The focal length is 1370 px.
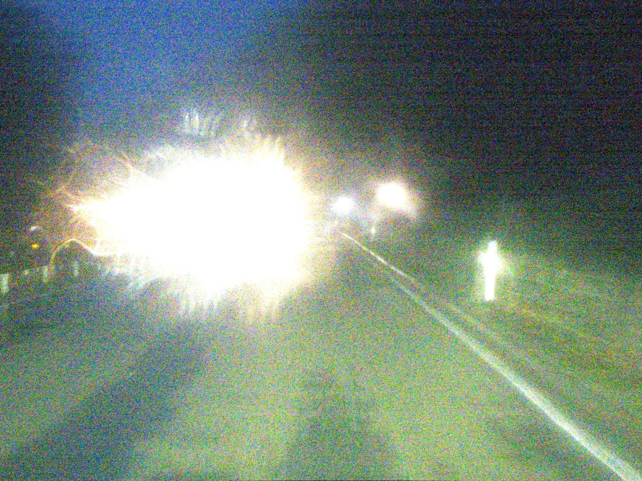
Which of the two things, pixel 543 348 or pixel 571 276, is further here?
pixel 571 276

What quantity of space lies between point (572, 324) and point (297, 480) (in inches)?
362

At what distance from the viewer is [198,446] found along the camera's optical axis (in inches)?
354

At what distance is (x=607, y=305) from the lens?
47.9 ft

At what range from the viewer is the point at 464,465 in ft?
27.8

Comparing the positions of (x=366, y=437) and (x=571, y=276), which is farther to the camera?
(x=571, y=276)

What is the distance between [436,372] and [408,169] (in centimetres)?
4727

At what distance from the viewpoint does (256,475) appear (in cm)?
812

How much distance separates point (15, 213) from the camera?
22.2 metres

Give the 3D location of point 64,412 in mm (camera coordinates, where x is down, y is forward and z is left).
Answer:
(1334, 10759, 1999)

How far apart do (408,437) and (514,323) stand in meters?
7.73

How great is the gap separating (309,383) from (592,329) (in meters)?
4.29

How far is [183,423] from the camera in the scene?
33.0 ft

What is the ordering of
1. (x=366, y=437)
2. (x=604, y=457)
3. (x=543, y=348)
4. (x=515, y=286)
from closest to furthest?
(x=604, y=457) → (x=366, y=437) → (x=543, y=348) → (x=515, y=286)

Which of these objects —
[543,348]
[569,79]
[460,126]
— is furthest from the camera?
[460,126]

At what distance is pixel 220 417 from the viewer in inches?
406

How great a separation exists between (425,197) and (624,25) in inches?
1415

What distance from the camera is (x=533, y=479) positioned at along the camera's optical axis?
26.3 feet

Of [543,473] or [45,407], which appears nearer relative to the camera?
[543,473]

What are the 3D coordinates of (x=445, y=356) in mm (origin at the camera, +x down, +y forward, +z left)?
(1228, 14595, -1322)

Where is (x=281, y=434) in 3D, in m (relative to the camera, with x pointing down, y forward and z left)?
(1.33, 9.49, 0.28)

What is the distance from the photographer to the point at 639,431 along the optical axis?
9.16 metres

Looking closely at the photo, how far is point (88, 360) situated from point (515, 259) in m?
9.26
